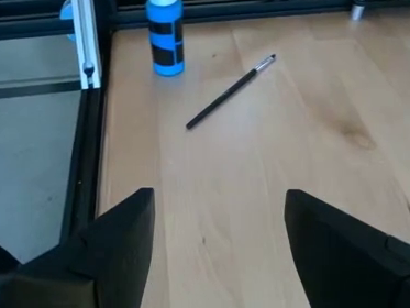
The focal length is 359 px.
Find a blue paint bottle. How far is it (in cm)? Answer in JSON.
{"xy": [165, 23], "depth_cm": 33.0}
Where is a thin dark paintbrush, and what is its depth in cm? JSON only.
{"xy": [232, 92], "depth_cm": 35.5}
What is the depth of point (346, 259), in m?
0.072
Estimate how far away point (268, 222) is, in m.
0.265
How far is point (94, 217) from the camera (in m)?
0.278
